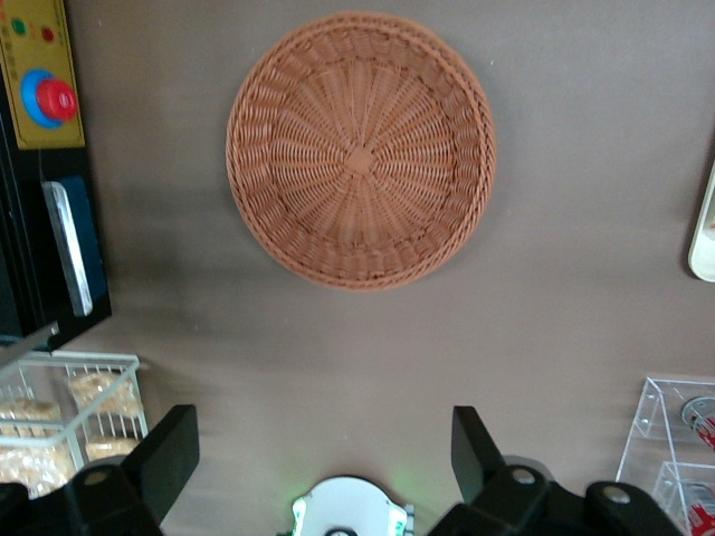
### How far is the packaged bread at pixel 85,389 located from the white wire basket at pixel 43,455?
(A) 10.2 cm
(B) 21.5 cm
A

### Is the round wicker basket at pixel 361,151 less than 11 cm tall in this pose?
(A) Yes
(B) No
A

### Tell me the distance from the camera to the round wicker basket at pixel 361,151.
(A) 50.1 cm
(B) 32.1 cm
A

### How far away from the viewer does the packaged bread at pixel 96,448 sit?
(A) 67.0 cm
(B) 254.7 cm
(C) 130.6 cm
A

